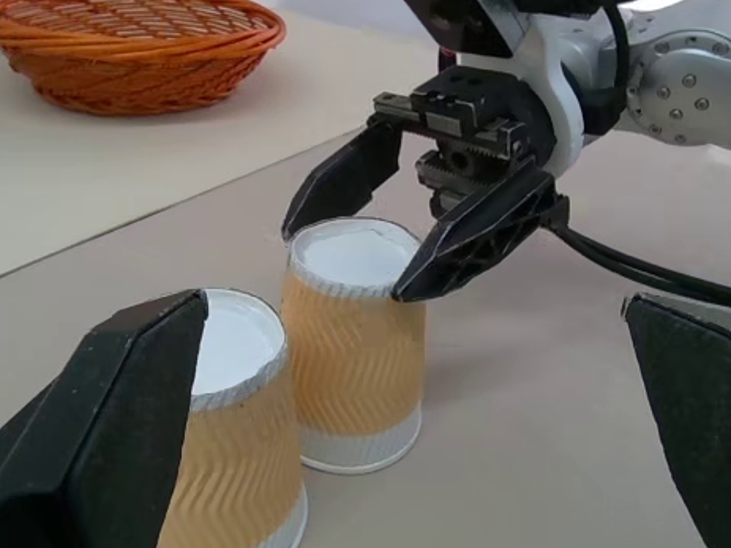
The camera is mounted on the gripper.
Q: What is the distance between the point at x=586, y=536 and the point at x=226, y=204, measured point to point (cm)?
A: About 29.4 cm
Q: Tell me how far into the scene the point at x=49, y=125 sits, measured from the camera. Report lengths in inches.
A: About 19.6 in
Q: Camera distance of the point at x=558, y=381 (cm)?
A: About 30.0 cm
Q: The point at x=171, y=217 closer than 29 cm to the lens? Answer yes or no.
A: No
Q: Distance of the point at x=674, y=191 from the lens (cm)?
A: About 50.2 cm
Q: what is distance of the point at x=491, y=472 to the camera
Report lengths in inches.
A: About 9.9 in
